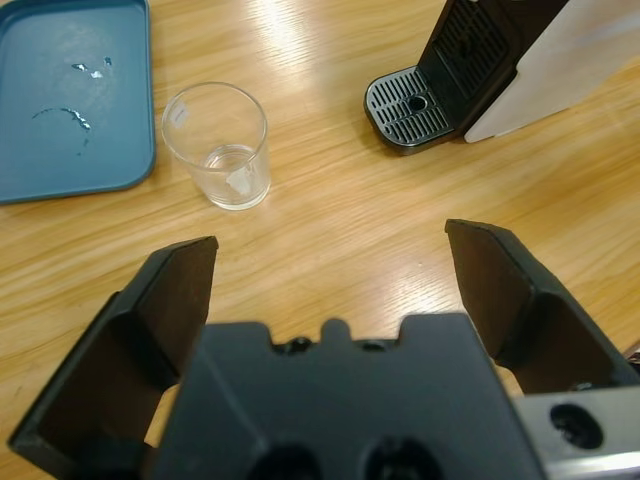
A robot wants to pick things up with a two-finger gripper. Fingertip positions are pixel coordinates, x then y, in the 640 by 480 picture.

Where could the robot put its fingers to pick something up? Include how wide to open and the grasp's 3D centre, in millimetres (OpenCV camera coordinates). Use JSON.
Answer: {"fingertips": [[161, 152], [273, 122]], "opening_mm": 90, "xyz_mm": [-85, -97, 236]}

